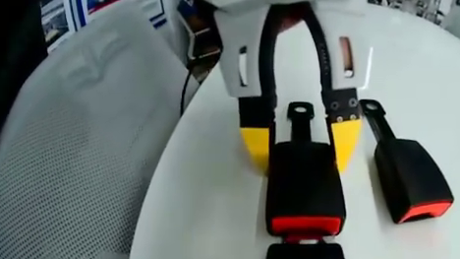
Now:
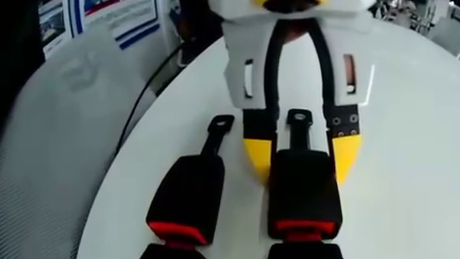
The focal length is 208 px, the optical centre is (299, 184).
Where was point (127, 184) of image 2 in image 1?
[189, 179]
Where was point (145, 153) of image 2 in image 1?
[207, 142]
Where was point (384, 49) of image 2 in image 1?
[412, 40]
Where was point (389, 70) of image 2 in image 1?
[425, 62]
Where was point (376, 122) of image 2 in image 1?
[435, 114]
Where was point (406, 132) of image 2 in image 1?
[458, 124]
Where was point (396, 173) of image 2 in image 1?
out of view
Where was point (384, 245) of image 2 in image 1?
out of view
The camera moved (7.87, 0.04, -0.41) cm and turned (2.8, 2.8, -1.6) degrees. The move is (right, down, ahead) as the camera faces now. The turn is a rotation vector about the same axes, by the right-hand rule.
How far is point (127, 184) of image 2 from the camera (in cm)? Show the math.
In image 1: (189, 179)
Lens distortion: too large to triangulate
Depth ≈ 16.7 cm
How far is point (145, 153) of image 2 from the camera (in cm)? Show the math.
In image 1: (207, 142)
Lens distortion: too large to triangulate
Depth ≈ 19.3 cm
